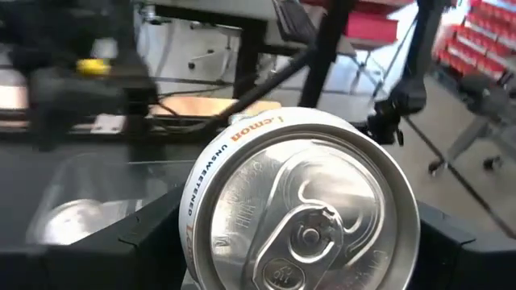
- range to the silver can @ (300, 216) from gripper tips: 4.7 centimetres
